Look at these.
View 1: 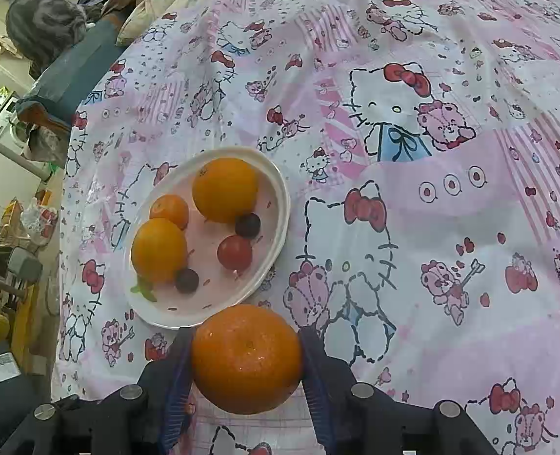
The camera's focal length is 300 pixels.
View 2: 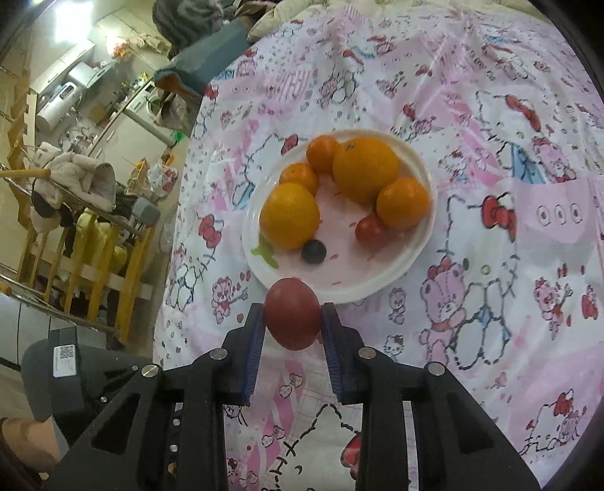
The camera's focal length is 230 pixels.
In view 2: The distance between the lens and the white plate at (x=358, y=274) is 0.189 meters.
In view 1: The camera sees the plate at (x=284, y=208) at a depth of 0.251 meters.
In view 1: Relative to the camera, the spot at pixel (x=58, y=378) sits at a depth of 0.267 meters.
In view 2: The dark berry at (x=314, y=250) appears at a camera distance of 0.213 meters.
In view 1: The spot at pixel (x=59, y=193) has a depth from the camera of 1.813 meters.
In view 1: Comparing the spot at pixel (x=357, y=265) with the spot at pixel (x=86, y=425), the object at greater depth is the spot at pixel (x=357, y=265).
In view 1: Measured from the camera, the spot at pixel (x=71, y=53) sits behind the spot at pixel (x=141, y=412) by 0.410 meters.
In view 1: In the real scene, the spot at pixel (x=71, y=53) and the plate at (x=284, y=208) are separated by 0.641 meters, point to point.
